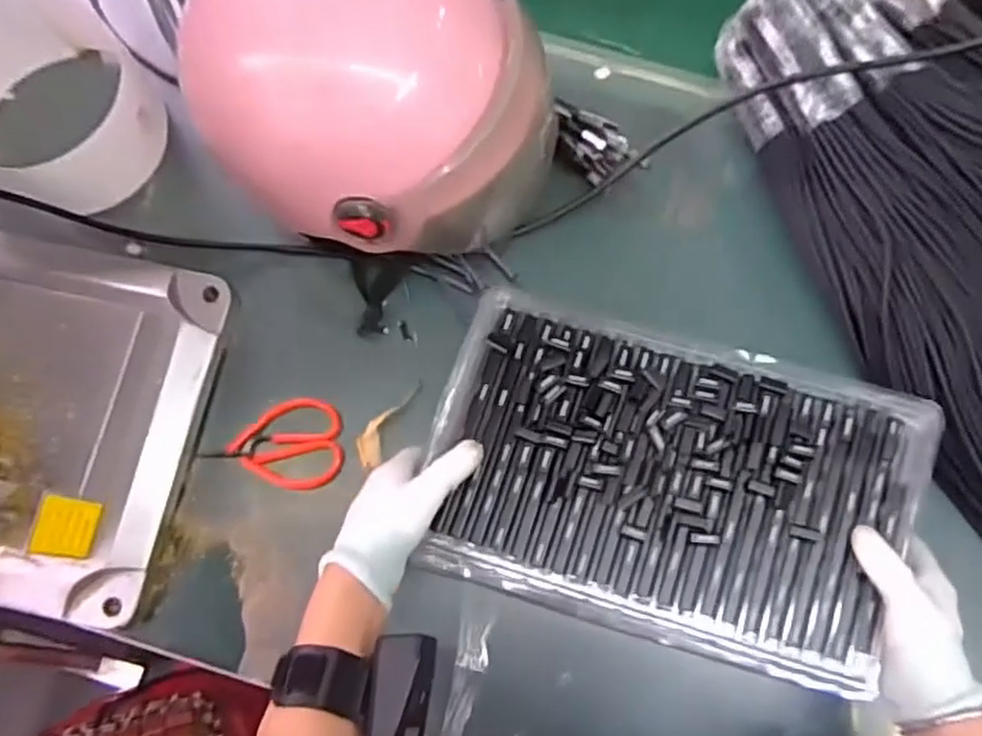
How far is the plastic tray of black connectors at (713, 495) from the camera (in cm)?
48.9
